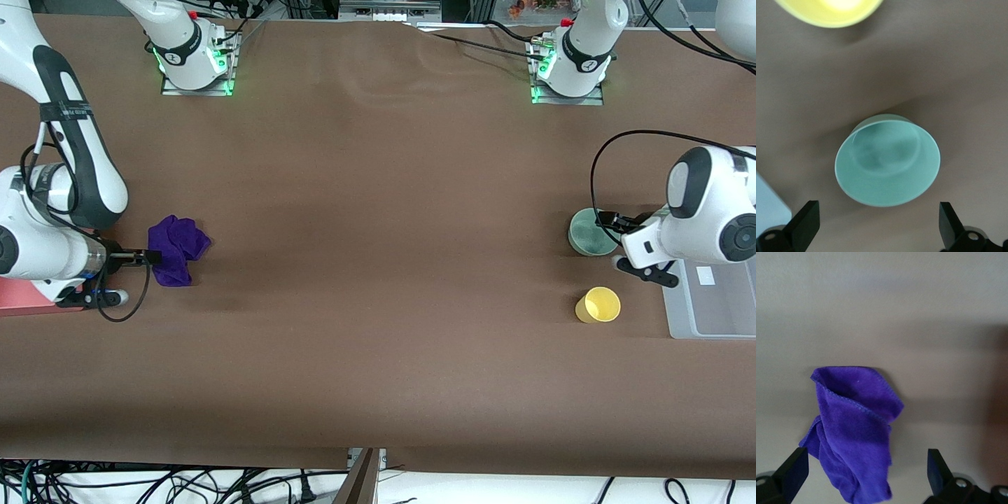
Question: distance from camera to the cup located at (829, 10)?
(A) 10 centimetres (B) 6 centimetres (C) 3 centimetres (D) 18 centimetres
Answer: D

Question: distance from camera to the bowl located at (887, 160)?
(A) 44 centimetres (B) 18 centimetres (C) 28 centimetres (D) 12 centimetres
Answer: C

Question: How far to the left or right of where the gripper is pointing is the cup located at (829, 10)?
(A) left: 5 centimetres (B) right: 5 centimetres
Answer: A

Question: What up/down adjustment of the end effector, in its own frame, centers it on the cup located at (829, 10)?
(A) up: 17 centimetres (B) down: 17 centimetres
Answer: A

